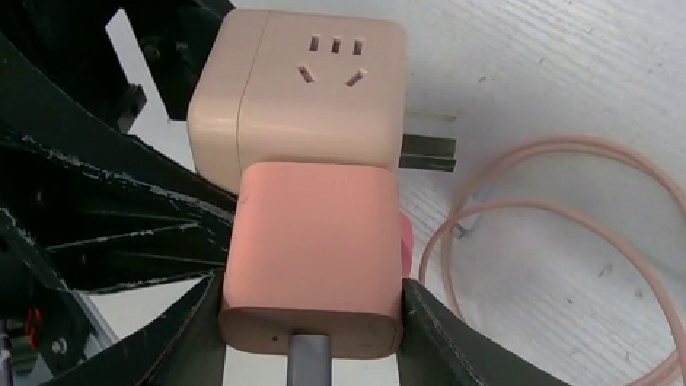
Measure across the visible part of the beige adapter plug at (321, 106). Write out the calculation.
True span ≈ 5.6 cm
Opposite edges: (194, 97), (404, 113)
Apparent span = √((404 - 194)² + (113 - 97)²) = 211 px
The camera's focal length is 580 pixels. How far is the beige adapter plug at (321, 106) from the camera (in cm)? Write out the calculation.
Depth = focal length × true span / apparent span = 580 × 5.6 / 211 = 15.4 cm
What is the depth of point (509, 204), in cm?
26.1
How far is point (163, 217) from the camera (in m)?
0.17
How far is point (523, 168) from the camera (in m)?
0.26
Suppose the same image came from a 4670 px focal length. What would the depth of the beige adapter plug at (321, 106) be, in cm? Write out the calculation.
Depth = focal length × true span / apparent span = 4670 × 5.6 / 211 = 123.9 cm
